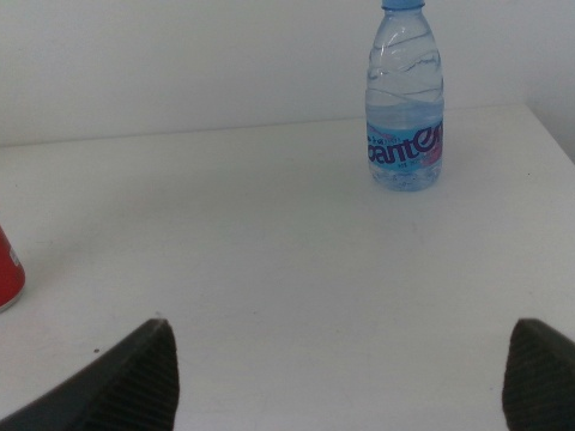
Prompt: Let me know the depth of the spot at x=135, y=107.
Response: 62.6cm.

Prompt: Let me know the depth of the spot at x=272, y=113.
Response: 62.2cm.

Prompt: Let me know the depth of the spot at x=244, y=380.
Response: 30.9cm.

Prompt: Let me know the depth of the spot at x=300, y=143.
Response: 58.0cm.

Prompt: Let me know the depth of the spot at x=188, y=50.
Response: 58.8cm.

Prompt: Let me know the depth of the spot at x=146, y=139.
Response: 63.0cm.

